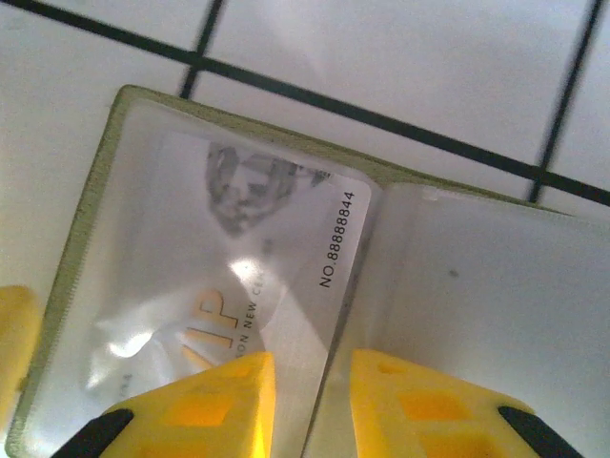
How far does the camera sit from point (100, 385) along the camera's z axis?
0.322ft

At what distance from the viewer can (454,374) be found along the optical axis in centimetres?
9.5

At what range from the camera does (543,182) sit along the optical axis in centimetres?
10.2

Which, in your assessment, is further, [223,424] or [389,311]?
[389,311]

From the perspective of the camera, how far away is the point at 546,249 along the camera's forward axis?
3.78 inches

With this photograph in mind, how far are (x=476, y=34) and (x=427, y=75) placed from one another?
18 millimetres

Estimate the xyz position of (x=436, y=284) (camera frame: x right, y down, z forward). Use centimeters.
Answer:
(3.3, 1.3, 9.5)

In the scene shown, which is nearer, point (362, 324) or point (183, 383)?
point (183, 383)

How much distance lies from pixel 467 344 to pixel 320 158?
0.199ft

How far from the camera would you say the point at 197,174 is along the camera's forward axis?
0.319ft

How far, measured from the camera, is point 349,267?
0.10m

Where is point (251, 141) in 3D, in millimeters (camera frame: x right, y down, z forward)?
(-14, -24, 97)

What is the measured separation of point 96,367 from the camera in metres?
0.10

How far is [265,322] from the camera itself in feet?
0.32

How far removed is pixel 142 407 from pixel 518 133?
11.0 centimetres

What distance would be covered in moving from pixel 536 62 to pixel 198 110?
0.09 meters

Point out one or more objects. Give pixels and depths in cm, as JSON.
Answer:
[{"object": "card holder", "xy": [477, 277], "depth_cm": 9.5}]
